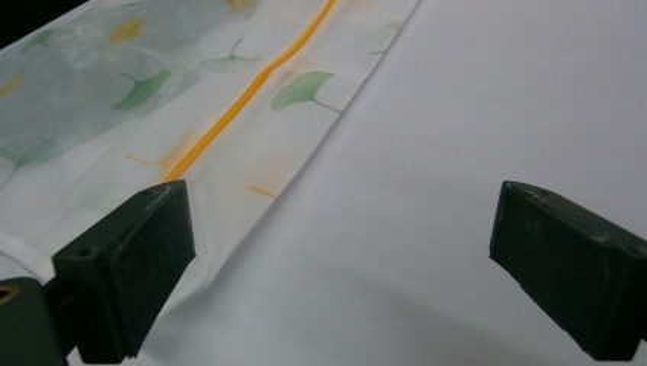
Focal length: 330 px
- Tell me by how much the point at [399, 237] is farther from the camera than the point at [534, 231]. (in cm)
- 8.7 cm
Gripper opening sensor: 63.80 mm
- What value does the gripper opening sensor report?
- 63.80 mm
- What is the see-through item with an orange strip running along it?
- It looks like a translucent plastic pouch with a zip closure.
- closest to cam between the point at [199, 55] and the zipper at [244, 98]?
- The zipper at [244, 98]
- From where this photo was taken, how far away is the point at [310, 52]? (in cm)
- 29.3 cm
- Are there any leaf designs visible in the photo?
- Yes, there are green and yellow leaf designs.
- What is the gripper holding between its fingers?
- The gripper isn't holding anything; the space between its fingers is empty.
